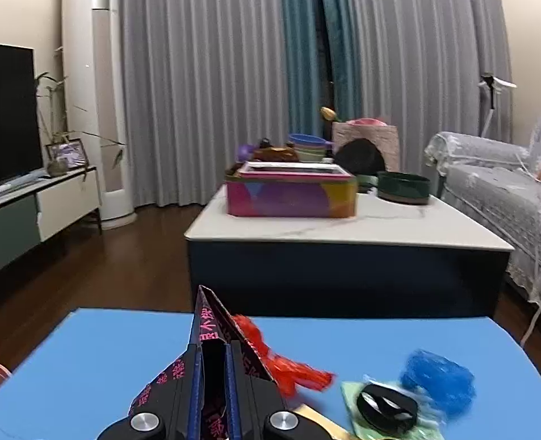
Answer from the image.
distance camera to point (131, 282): 1.278 meters.
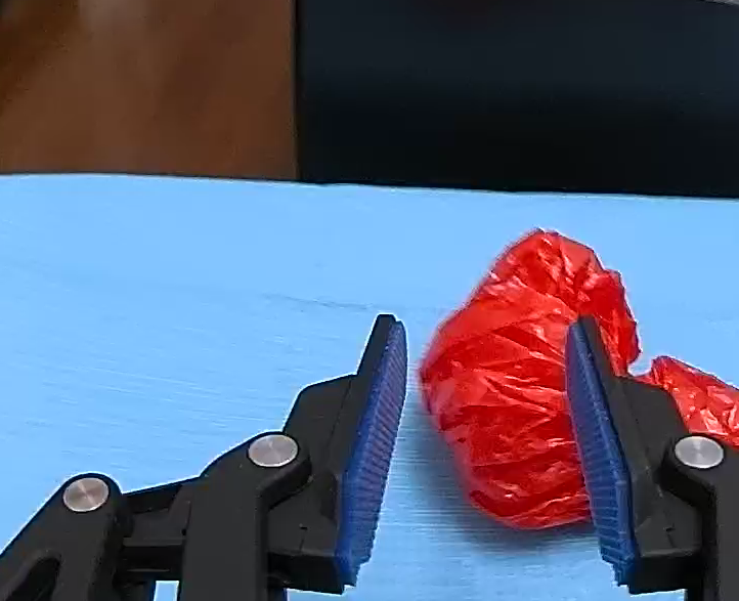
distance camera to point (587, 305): 0.180 meters.
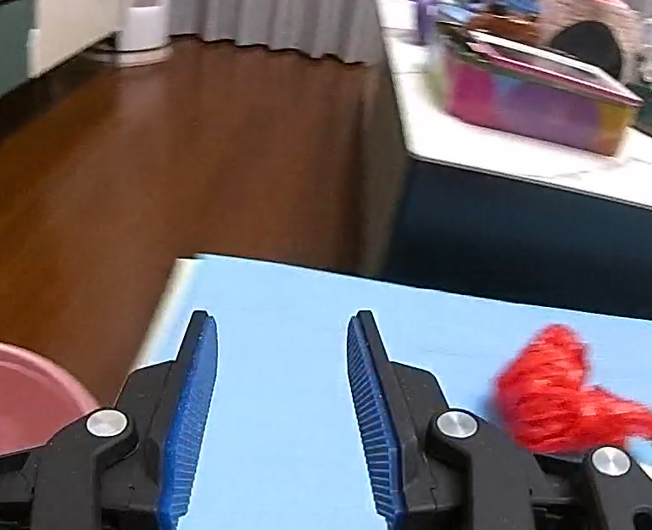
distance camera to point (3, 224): 0.901 meters.
